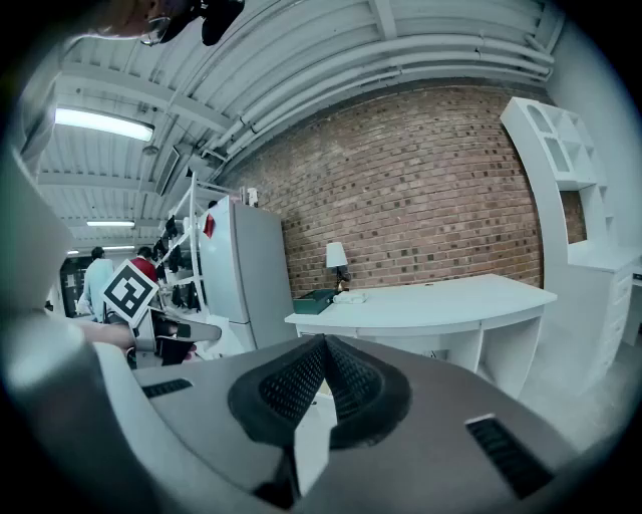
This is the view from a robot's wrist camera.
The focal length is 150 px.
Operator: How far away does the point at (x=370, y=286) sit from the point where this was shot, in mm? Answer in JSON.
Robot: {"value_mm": 1168}
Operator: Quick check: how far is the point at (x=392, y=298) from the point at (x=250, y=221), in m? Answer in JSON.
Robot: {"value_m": 1.132}
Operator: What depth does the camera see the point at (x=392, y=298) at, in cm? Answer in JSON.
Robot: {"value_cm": 80.7}
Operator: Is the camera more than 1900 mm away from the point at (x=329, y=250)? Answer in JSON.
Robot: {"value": false}
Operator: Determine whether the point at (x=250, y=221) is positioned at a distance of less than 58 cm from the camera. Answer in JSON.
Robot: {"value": false}
